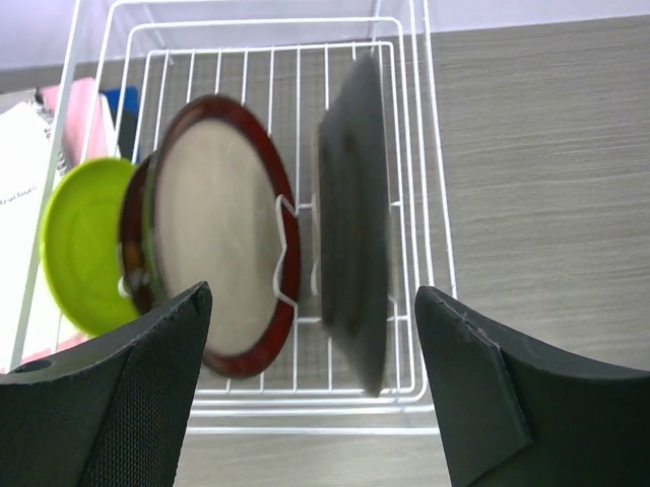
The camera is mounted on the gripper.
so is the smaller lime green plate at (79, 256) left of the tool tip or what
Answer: Yes
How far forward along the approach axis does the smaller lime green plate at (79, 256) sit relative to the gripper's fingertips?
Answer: 98 millimeters
